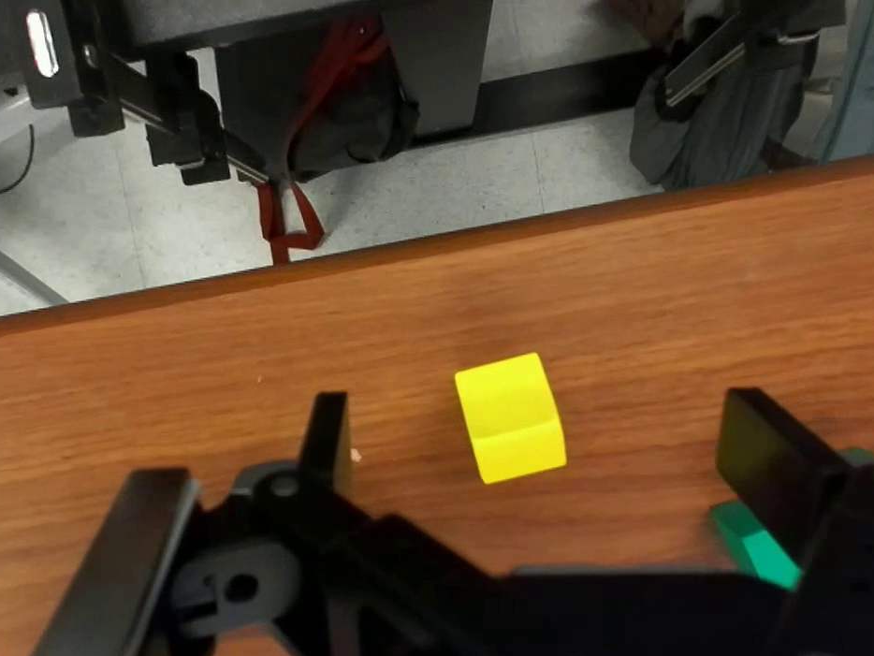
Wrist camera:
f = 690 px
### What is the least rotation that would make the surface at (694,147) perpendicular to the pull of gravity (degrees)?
roughly 81 deg

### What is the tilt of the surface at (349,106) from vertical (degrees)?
roughly 62 deg

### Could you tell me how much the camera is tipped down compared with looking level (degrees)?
roughly 84 deg

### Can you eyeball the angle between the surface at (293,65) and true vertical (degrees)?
roughly 71 deg

